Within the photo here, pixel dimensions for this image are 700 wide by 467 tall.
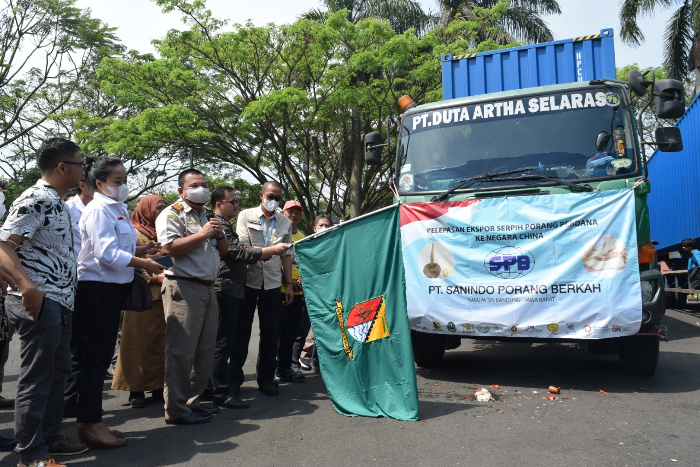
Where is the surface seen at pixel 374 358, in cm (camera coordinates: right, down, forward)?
(19, 99, 484)

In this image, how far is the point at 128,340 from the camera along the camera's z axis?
5.20 metres

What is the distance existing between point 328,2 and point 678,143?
16.2 meters

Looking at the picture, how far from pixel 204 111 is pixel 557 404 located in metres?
14.4

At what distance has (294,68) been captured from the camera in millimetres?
16828

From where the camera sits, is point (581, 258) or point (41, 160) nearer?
point (41, 160)

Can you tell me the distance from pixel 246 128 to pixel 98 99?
11.0 metres

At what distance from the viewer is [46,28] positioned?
72.4 ft

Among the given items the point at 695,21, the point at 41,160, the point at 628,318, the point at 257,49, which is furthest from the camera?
the point at 695,21

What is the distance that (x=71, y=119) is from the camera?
23.0 m

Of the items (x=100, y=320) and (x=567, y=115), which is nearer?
(x=100, y=320)

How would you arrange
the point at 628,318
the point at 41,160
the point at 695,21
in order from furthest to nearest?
the point at 695,21 > the point at 628,318 > the point at 41,160

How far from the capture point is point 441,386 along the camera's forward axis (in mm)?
5824

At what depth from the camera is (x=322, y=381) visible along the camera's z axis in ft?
20.5

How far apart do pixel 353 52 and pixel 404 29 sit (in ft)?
21.3

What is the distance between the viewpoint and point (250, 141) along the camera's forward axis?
1850cm

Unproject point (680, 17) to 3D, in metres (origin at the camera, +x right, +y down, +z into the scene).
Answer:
(12.14, -7.93, 22.42)

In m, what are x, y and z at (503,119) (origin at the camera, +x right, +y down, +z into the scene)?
(1.60, -1.19, 6.34)

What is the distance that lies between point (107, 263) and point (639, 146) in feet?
15.9

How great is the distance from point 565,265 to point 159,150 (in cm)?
1561

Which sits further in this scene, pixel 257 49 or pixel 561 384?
pixel 257 49

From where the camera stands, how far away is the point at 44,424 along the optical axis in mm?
3723

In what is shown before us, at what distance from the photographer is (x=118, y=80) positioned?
647 inches
